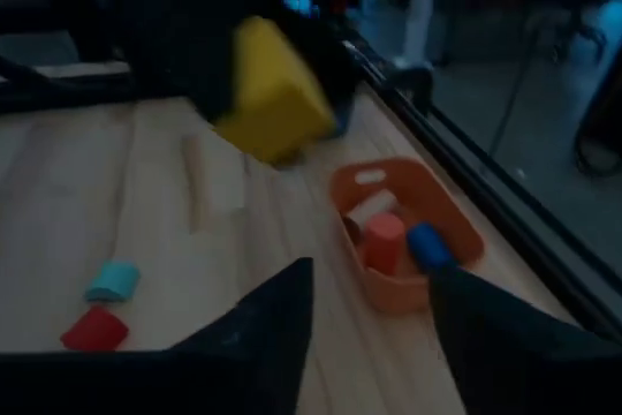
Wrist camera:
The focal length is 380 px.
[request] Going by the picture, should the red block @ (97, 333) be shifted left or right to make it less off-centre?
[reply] Right
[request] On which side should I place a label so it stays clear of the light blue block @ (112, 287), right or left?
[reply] Right
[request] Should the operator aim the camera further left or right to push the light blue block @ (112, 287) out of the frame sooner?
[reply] Right
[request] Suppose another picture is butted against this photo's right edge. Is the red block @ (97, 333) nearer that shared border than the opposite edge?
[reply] No
